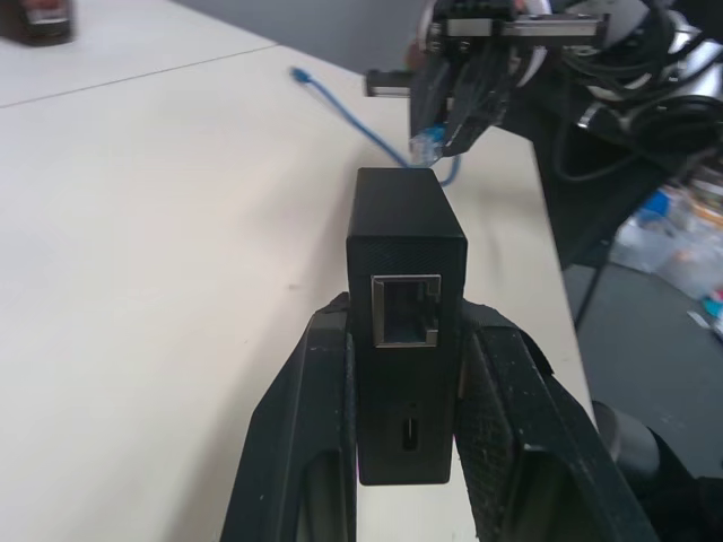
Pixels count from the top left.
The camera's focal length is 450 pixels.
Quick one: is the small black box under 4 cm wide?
Yes
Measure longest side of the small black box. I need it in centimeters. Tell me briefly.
Tip to tip, the small black box measures about 7.1 cm.
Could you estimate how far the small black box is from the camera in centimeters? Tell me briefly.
Seen from the camera, the small black box lies at a depth of 7.5 cm.
